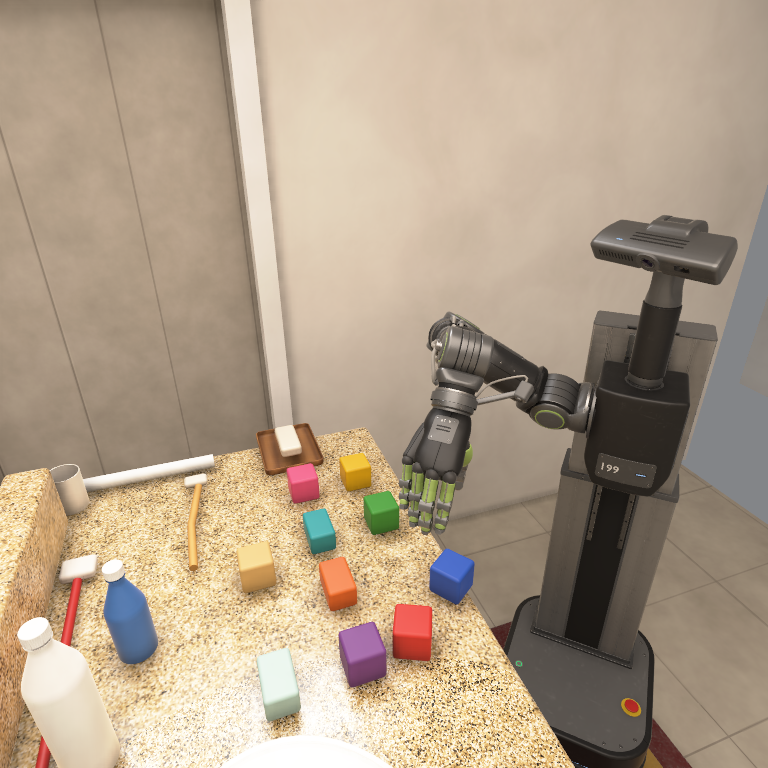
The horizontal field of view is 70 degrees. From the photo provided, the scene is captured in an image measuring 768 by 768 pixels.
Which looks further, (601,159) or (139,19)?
(601,159)

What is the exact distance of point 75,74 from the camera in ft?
4.779

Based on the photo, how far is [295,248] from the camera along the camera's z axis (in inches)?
65.16

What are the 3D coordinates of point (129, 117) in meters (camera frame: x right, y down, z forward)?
(-0.722, -0.756, 1.538)

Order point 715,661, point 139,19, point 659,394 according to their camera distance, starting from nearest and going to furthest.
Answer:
point 659,394
point 139,19
point 715,661

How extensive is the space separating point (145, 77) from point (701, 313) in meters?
2.289

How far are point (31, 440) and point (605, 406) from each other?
5.945 ft

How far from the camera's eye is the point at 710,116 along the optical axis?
1947 mm

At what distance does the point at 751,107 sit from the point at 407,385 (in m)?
1.622

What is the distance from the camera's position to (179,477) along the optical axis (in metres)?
1.266

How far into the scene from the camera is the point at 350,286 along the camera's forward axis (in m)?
1.768

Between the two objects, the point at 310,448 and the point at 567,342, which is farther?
the point at 567,342

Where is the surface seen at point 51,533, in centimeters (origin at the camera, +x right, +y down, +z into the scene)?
(-62.1, 27.9, 101.2)

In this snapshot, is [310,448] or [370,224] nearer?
[310,448]

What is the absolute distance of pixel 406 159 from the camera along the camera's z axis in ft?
5.416

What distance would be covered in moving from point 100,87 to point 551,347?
5.681ft

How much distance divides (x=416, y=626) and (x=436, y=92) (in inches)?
57.14

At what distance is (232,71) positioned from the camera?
4.452 feet

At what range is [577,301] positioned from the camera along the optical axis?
2109 millimetres

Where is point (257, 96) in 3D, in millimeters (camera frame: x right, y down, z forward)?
(-325, -739, 1394)

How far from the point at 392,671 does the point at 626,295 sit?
183.9cm

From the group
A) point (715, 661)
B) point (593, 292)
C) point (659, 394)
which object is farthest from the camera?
point (593, 292)

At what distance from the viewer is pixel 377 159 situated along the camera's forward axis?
5.321 ft
